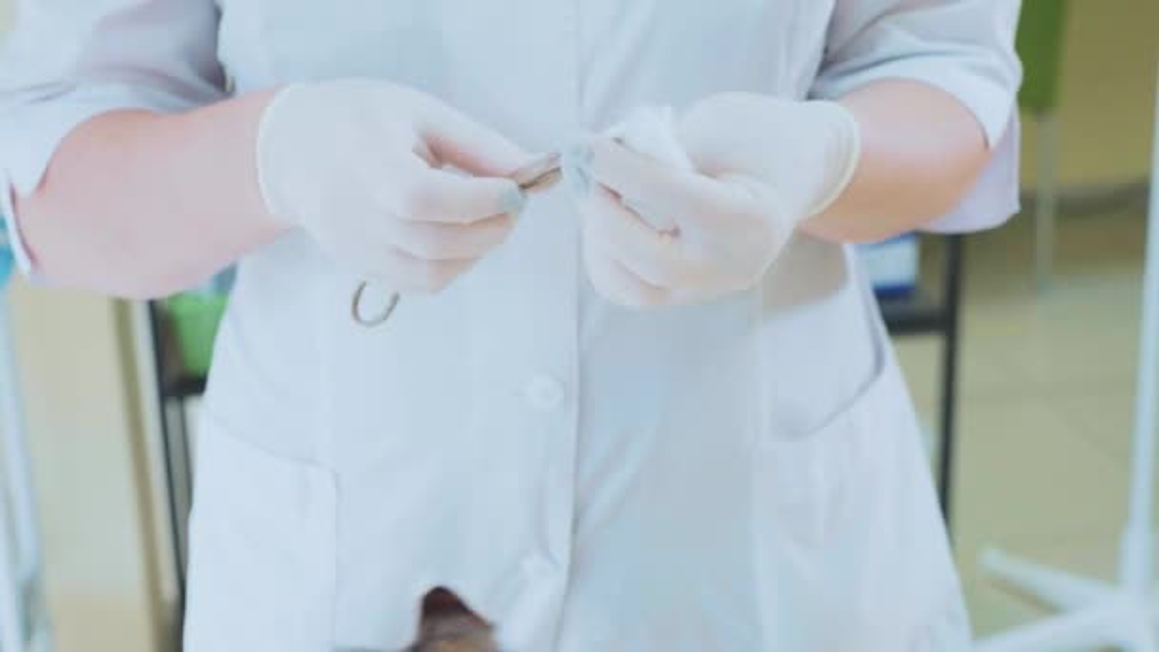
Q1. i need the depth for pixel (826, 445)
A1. Roughly 133.9 centimetres from the viewpoint.

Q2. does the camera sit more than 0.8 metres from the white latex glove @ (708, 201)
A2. yes

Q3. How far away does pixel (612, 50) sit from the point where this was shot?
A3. I'd estimate 127.6 centimetres.

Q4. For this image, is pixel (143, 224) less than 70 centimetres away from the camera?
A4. no

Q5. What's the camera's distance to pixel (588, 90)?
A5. Pixel (588, 90) sits about 127.6 centimetres away.

